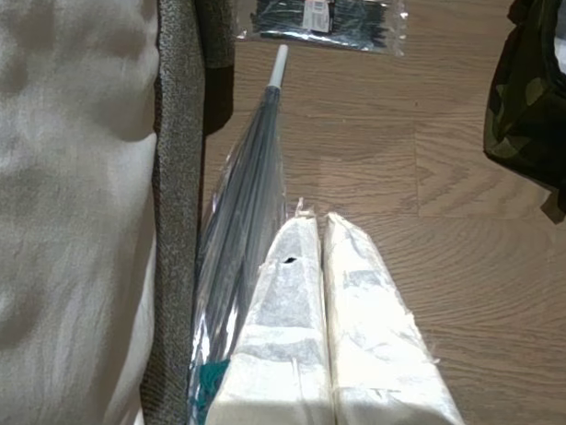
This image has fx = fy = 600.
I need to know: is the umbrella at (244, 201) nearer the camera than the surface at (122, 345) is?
No.
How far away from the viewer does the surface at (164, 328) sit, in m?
0.412 m.
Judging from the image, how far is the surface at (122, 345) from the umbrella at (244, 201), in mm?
438 mm.
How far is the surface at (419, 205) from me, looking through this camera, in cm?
75.3 cm.
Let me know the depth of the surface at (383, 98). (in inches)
31.9 in.
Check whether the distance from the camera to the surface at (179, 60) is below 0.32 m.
No.
